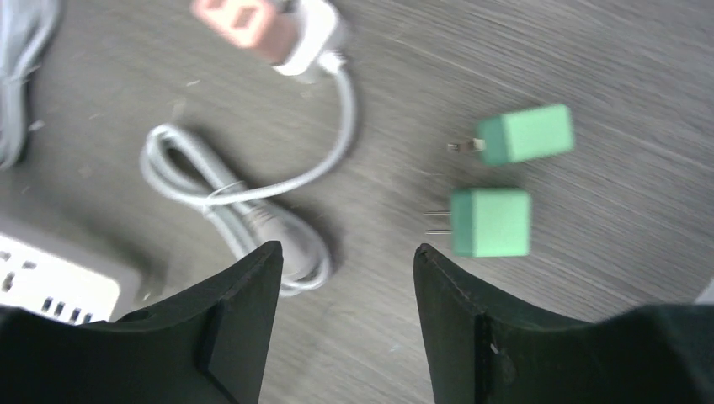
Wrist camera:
Operator: Along the gripper's forward direction, how far do the fingertips have left to the brownish-pink plug at (258, 29)?
A: 371 mm
B: 105 mm
C: 197 mm
D: 56 mm
Robot: B
Operator: If the gripper were to line up with the brownish-pink plug at (258, 29), would it shift left or right?
A: left
B: right
Robot: A
Operator: My fingers vs the white power strip at (63, 282): how far apart, left to right?
A: right by 218 mm
B: left by 218 mm
Robot: B
Operator: Determine if the end effector, advanced 80 mm along its pointing direction, would still be short of the white power strip at (63, 282).
A: No
B: Yes
Robot: A
